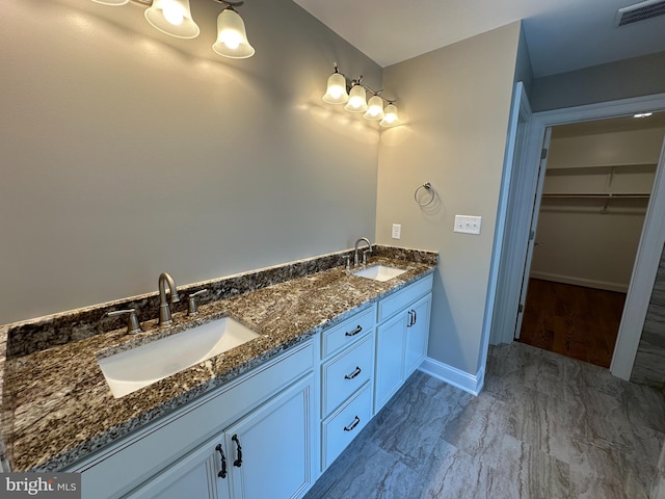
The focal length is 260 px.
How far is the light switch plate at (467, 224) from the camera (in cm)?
184.0
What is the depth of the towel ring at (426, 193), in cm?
198.9
